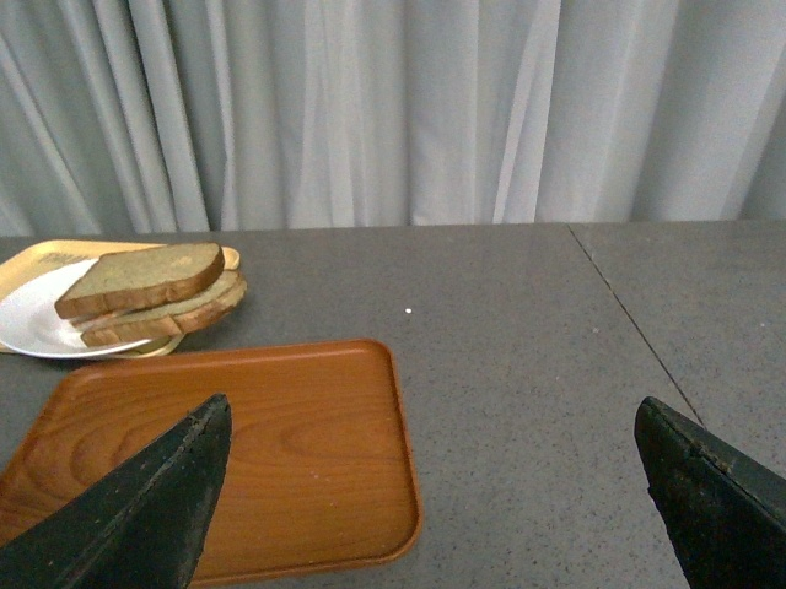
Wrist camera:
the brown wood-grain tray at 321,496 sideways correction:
left: 6 centimeters
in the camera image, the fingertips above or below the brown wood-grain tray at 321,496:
above
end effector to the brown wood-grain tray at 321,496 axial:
15 centimeters
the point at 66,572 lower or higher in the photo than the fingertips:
lower
